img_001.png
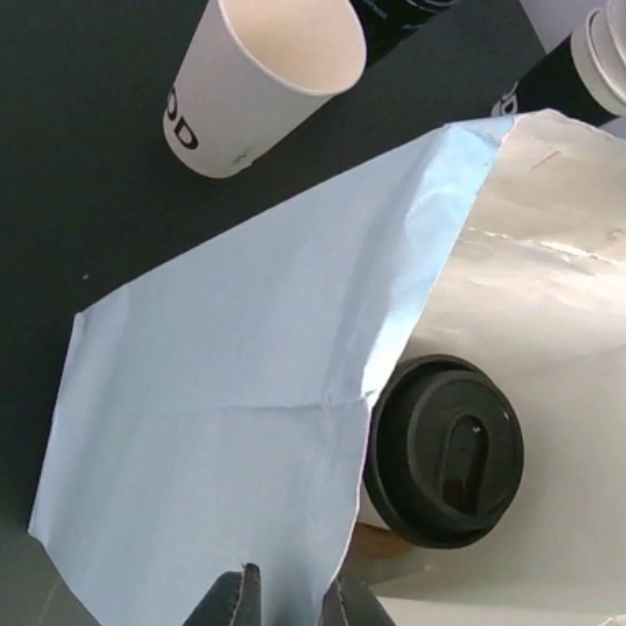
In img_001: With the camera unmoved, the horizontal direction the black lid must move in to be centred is left.
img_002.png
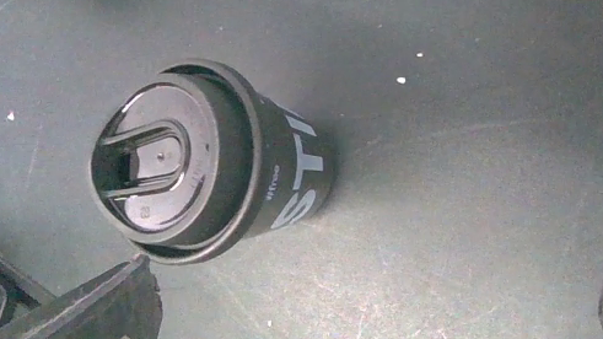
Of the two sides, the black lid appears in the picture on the left.
